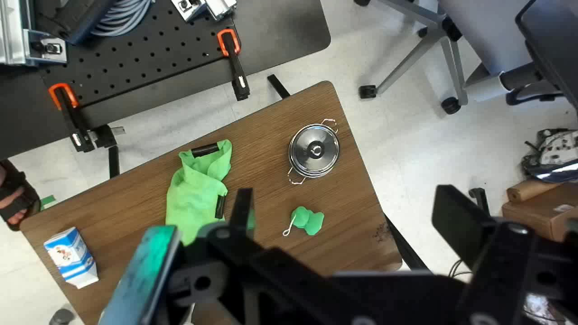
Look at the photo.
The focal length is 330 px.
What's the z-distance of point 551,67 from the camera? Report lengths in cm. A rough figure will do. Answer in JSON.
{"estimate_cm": 55}
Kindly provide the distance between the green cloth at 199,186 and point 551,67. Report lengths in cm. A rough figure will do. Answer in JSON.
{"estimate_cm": 62}
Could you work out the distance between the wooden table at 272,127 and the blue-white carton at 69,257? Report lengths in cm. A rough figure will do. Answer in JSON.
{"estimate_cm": 43}
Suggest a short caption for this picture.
Robot gripper above a wooden worktable
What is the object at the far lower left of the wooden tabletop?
It is a small blue and white carton.
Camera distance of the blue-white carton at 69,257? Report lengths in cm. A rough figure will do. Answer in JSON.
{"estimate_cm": 58}
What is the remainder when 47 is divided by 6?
The remainder is 5
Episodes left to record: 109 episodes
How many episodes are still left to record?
There are 109 episodes left to record.
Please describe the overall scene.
A wooden tabletop seen from above holds a small lidded metal pot, a bright green cloth, a carton and a small green object. Dark gripper parts fill the lower edge of the view. Around the table are a dark perforated board with orange-tipped clamps, office chairs and a pale floor.
